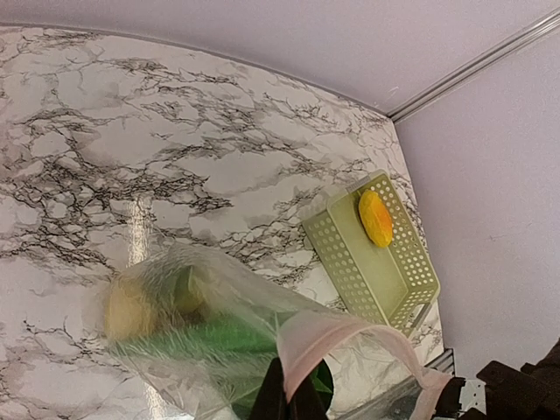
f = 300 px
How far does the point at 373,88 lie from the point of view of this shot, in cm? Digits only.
73.4
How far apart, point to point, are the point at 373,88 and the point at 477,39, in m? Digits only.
0.325
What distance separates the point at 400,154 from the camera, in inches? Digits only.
31.8
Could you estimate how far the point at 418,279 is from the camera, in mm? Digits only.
603
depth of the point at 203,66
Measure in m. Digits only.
0.499
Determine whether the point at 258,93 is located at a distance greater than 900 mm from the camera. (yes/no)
no
